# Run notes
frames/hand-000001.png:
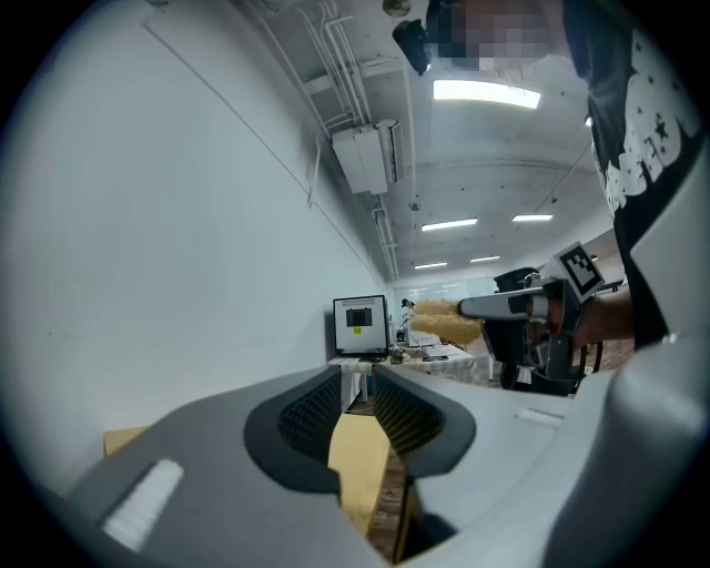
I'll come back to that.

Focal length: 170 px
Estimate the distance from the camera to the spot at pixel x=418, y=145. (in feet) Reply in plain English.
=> Roughly 6.8 feet from the viewpoint.
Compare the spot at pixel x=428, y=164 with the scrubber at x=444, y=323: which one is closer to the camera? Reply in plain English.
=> The scrubber at x=444, y=323 sits closer.
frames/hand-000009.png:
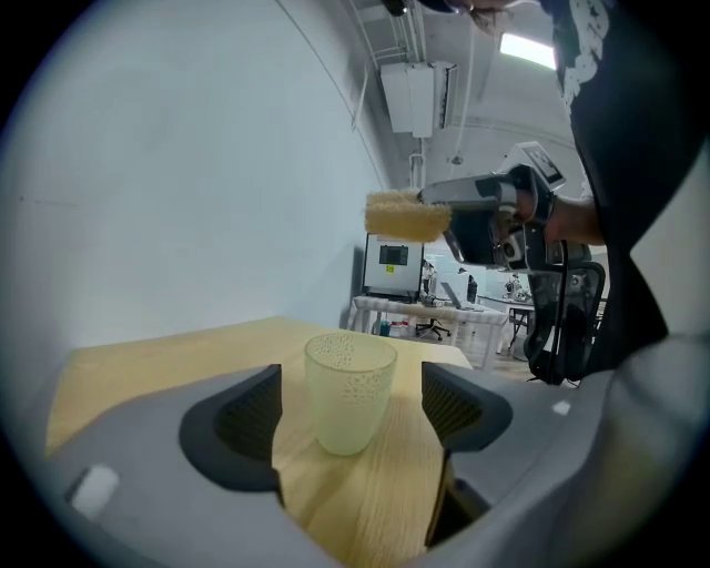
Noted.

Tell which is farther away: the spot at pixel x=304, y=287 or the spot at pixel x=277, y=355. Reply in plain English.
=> That would be the spot at pixel x=304, y=287.
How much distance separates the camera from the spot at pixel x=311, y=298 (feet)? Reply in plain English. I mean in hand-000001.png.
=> Close to 4.1 feet.
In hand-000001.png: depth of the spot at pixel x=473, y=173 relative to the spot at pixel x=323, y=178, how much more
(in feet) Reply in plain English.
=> 2.9 feet, approximately.
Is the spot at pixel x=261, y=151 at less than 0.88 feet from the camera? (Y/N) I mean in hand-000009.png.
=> N
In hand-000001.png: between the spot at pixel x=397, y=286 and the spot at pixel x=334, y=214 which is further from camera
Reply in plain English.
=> The spot at pixel x=397, y=286 sits farther back.
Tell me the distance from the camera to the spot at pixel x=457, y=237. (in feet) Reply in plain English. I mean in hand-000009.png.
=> Roughly 0.6 feet from the viewpoint.
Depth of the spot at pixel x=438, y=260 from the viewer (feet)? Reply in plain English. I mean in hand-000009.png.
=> It's 17.6 feet away.
